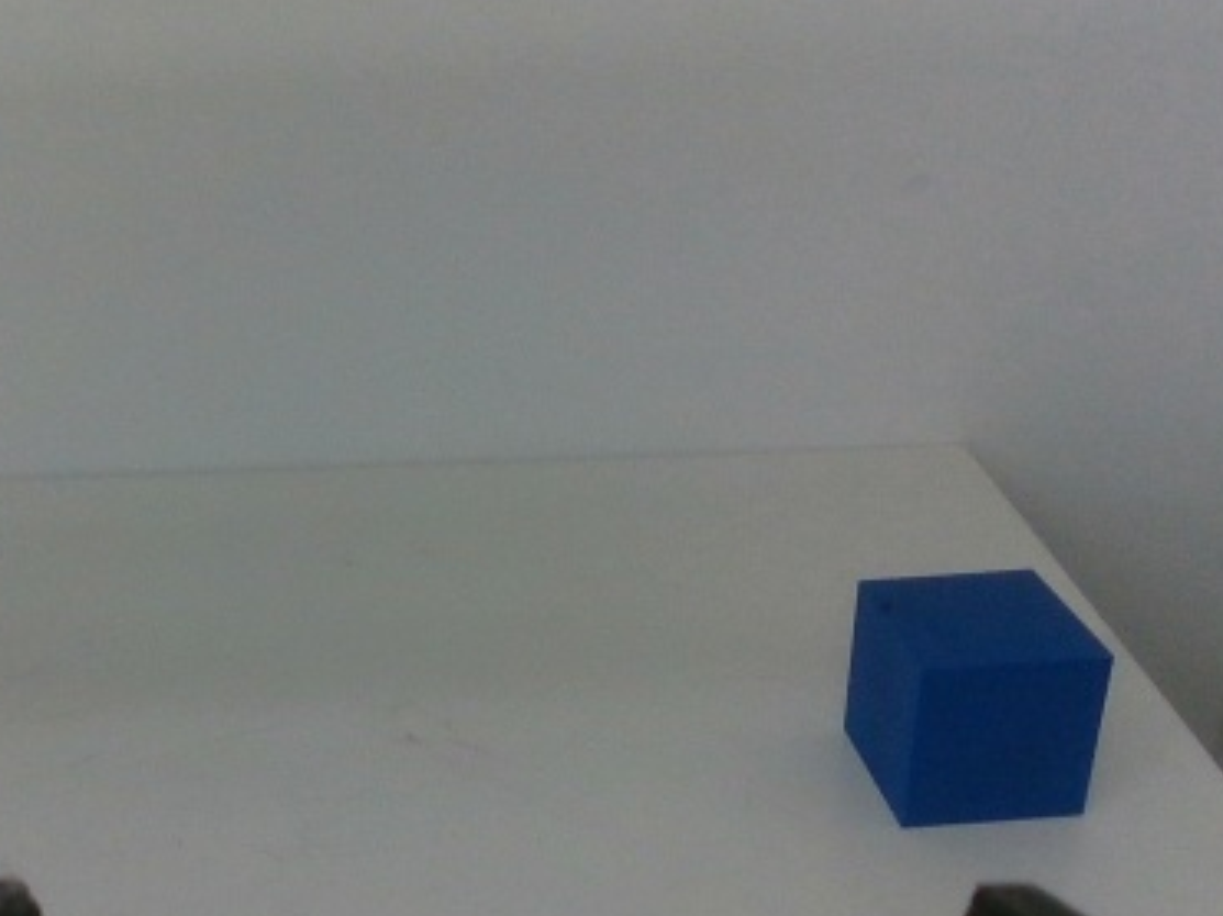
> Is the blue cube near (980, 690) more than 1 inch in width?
Yes
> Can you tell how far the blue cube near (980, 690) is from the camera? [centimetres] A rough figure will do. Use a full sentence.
The distance from the camera to the blue cube near (980, 690) is 38 centimetres.
